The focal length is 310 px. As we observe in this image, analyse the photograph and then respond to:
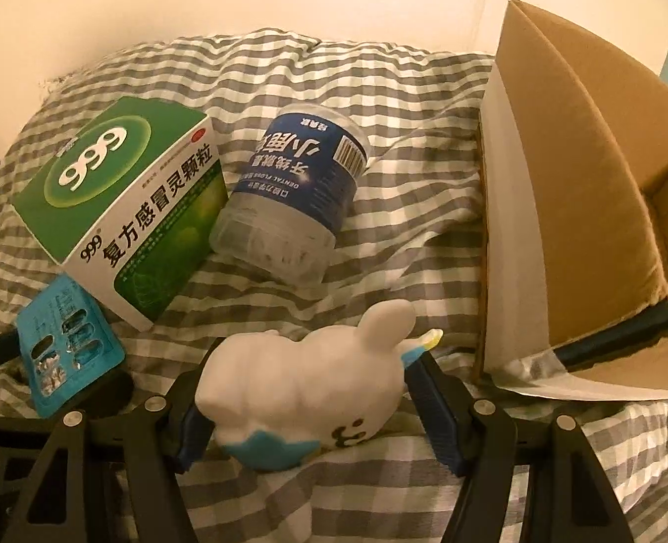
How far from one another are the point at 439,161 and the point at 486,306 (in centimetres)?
10.5

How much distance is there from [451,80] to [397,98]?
57 mm

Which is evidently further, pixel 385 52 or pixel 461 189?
pixel 385 52

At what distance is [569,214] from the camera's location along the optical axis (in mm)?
66

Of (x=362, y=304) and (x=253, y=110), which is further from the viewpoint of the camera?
(x=253, y=110)

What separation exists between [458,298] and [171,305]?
148 mm

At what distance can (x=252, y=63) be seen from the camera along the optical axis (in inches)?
7.70

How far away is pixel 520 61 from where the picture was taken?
9.6 cm

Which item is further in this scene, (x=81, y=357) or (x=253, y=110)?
(x=253, y=110)

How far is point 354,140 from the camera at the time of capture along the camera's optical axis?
0.143 m

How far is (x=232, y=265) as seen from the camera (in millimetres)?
162

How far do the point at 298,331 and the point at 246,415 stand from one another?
65 mm

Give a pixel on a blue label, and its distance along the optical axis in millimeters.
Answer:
(295, 199), 130 millimeters

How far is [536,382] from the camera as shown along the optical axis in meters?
0.080

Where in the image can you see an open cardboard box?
(593,209)

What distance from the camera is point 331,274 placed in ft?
0.514

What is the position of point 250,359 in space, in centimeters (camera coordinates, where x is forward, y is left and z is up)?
(8.1, 2.3, -2.5)

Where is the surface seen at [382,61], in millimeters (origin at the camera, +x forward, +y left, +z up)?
(204, -41, 169)

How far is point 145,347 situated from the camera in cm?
12.8
